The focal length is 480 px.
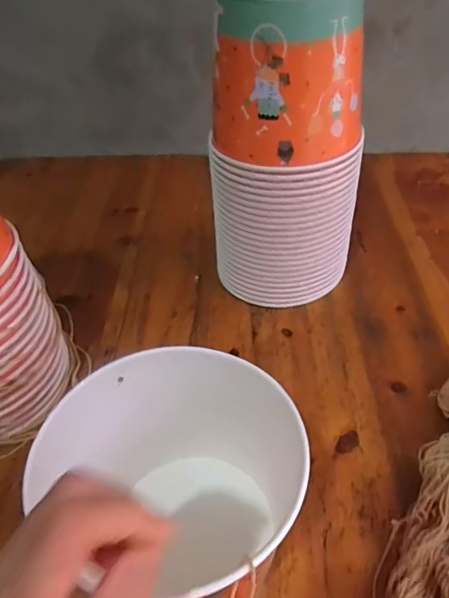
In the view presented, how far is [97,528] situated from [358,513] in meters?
0.278

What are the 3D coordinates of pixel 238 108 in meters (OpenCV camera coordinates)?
(0.013, -0.174, 0.438)

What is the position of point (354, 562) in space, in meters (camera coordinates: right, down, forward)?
(0.099, 0.200, 0.353)

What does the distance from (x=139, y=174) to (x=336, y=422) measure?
55.8 cm

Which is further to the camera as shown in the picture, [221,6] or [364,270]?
[364,270]

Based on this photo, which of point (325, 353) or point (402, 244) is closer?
point (325, 353)

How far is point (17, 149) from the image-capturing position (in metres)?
0.904

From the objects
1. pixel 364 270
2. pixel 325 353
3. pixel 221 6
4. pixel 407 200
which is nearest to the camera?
pixel 221 6

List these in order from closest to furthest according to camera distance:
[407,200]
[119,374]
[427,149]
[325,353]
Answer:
[119,374]
[325,353]
[407,200]
[427,149]

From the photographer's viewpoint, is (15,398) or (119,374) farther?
(15,398)

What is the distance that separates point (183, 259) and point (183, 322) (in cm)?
12.5

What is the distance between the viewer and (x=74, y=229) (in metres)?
0.685

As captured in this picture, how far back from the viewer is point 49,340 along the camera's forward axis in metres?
0.466

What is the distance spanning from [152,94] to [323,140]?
52.1cm

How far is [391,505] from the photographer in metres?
0.383

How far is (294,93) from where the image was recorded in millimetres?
412

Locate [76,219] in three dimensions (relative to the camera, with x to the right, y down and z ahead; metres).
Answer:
(-0.215, -0.114, 0.703)

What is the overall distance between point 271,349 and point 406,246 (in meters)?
0.261

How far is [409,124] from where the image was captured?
851 mm

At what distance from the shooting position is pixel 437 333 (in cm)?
51.6

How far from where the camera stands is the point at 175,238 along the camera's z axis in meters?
0.689

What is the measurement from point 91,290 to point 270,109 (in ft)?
1.057

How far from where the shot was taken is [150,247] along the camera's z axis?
0.674 meters
